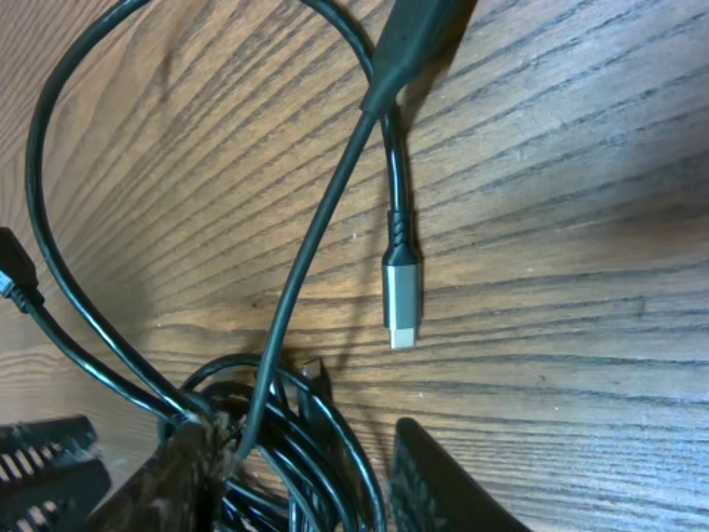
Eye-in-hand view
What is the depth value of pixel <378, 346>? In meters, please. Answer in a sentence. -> The camera sees pixel <378, 346> at a depth of 0.163 meters.
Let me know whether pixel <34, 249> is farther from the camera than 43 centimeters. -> No.
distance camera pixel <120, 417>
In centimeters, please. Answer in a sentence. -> From where the picture was taken, pixel <120, 417> is about 29.7 centimeters away.
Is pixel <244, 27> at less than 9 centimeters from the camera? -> No.
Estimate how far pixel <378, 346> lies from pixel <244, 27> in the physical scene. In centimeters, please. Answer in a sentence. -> Pixel <244, 27> and pixel <378, 346> sit about 11.6 centimeters from each other.
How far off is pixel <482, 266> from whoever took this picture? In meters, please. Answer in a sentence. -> Along the camera's viewing axis, pixel <482, 266> is 0.135 meters out.
